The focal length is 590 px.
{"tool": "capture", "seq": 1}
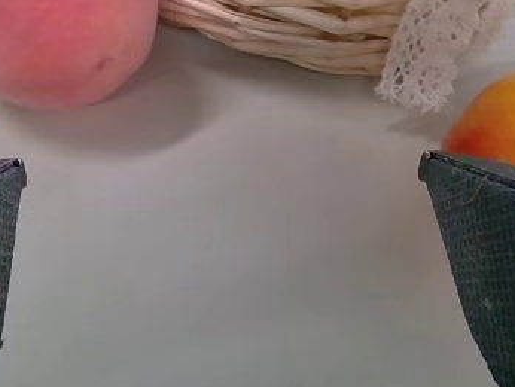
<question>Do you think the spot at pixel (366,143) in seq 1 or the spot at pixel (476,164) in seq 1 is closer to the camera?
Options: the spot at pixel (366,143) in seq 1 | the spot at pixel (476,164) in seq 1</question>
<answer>the spot at pixel (476,164) in seq 1</answer>
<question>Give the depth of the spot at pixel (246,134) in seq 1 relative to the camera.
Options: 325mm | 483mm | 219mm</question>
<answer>219mm</answer>
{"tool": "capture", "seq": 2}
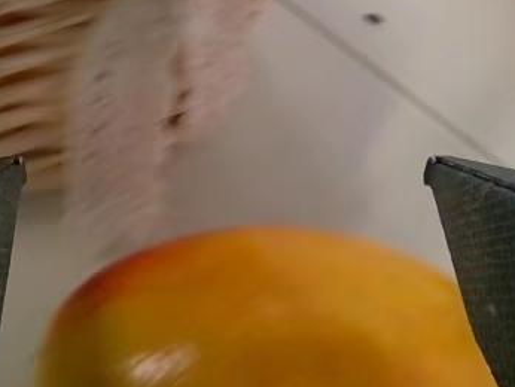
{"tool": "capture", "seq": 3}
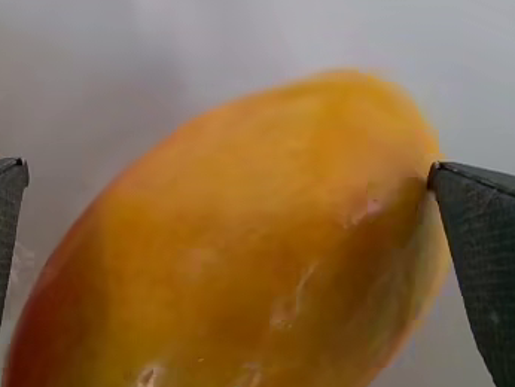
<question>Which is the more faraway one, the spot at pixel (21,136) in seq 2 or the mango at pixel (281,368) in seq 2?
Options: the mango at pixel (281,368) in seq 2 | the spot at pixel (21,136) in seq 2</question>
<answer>the spot at pixel (21,136) in seq 2</answer>
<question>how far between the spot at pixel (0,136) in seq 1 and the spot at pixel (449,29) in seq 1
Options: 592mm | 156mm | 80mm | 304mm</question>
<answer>156mm</answer>
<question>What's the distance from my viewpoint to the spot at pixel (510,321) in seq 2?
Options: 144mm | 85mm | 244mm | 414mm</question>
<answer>85mm</answer>
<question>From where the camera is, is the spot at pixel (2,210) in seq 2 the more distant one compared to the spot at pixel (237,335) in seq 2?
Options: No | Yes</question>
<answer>No</answer>
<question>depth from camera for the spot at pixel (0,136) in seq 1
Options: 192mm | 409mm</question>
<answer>192mm</answer>
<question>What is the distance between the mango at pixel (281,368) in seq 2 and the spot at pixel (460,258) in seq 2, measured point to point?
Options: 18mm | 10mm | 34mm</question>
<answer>34mm</answer>
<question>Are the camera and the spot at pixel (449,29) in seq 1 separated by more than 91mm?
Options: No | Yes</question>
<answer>Yes</answer>
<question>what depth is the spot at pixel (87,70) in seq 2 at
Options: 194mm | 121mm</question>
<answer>121mm</answer>
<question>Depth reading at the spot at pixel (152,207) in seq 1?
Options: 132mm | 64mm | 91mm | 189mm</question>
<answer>189mm</answer>
